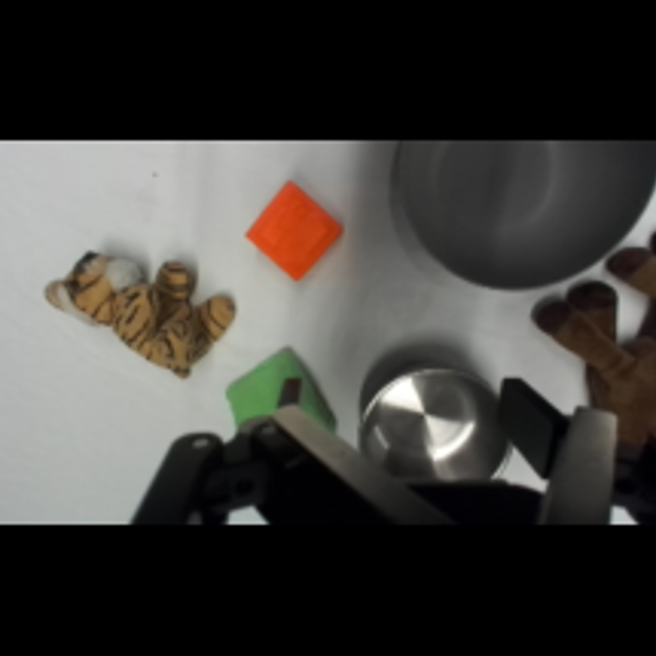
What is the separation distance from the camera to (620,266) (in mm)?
308

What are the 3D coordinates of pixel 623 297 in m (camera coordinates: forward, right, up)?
(0.329, 0.263, 0.027)

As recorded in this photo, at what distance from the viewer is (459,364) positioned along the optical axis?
353 millimetres

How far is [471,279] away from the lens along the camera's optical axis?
28.2 centimetres

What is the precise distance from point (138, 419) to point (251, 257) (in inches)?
8.40

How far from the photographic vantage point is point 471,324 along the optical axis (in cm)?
34.4

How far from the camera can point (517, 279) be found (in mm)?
285

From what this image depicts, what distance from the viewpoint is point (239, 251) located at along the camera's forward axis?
1.123 feet

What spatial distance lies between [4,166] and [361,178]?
0.324 meters

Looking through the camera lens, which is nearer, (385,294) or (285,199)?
(285,199)

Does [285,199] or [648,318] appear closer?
[285,199]

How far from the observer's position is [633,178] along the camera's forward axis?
0.264m

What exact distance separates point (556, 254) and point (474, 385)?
0.128 m

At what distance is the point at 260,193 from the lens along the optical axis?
33.0 cm

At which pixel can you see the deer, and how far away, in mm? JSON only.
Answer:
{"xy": [614, 334], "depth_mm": 317}

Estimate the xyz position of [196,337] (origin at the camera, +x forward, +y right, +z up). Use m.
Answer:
(0.334, -0.119, -0.008)

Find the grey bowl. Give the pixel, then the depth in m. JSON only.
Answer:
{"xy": [526, 205], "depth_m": 0.313}

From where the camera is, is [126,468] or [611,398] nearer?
[611,398]

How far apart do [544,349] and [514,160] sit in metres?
0.170
